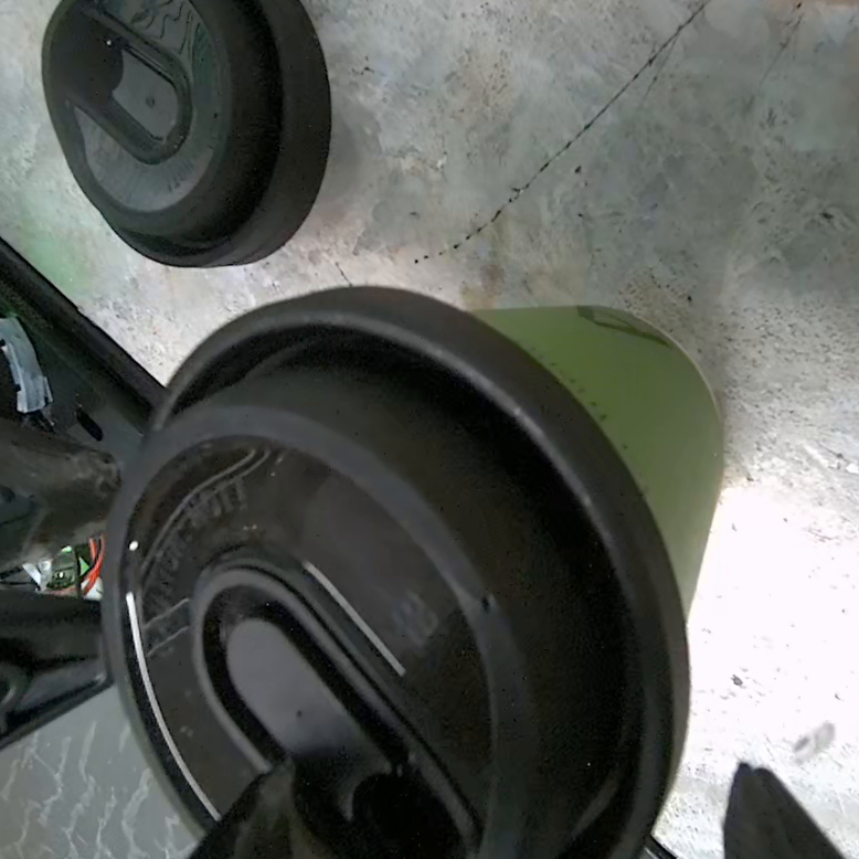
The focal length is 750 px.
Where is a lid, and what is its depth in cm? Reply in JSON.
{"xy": [187, 89], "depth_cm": 20.5}
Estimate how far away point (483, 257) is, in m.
0.206
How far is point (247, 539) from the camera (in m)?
0.094
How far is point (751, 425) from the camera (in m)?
0.182
